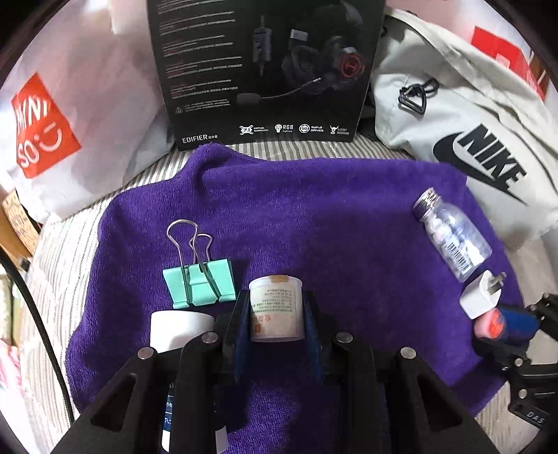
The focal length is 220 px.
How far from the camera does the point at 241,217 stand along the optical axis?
15.5cm

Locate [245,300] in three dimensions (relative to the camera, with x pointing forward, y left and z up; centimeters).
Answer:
(10.2, 1.5, -2.8)

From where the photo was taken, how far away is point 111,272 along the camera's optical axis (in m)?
0.108

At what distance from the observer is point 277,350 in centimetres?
11.2

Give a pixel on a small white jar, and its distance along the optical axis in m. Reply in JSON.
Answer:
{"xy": [276, 307], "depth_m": 0.097}

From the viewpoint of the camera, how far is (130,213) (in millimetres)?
130

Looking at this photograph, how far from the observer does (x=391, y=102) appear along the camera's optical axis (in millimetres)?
175

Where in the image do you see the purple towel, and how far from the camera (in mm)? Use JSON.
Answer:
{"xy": [314, 217], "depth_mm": 159}

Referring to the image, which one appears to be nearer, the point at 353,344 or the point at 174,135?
the point at 353,344

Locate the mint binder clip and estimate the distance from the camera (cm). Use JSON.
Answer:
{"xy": [199, 281], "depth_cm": 11.7}

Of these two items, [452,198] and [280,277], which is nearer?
[280,277]

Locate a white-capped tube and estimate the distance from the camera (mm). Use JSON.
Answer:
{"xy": [181, 330], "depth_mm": 86}

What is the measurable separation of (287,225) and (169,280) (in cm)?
8.9

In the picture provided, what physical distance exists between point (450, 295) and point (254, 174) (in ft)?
0.594

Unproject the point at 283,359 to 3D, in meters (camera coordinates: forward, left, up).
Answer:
(0.109, -0.004, -0.067)

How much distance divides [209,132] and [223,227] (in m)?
0.120

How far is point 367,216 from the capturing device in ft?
0.530

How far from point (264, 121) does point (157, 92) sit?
0.389 ft

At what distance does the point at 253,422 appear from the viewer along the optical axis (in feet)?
0.289

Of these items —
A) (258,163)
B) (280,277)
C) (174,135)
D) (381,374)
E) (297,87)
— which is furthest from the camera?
(174,135)

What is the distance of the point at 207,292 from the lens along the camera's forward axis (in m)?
0.119
